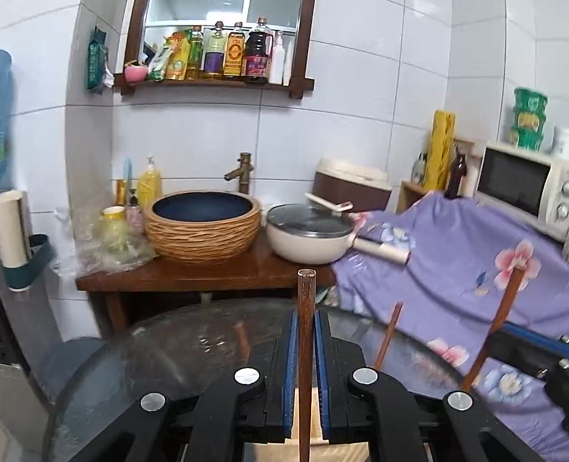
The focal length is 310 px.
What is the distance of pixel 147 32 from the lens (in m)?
0.93

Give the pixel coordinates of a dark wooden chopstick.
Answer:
(304, 382)

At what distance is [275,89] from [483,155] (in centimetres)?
84.8

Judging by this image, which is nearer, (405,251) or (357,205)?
(405,251)

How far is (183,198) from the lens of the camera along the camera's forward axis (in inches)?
42.52

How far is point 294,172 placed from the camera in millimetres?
1265

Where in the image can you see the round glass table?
(149,382)

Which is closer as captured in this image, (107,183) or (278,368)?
(278,368)

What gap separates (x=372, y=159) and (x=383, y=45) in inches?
21.36

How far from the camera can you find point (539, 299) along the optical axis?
61.3cm

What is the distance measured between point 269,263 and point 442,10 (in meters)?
1.48

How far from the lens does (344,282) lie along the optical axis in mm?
920

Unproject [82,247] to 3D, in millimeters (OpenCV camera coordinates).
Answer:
(-595, 44, 757)

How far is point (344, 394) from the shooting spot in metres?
0.07

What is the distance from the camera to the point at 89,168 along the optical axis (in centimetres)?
85.8

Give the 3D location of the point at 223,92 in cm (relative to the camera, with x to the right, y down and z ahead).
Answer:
(-24.4, -53.7, 108.4)

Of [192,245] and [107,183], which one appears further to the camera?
[107,183]

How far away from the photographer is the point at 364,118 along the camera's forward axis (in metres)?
1.24

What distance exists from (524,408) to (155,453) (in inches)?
34.20
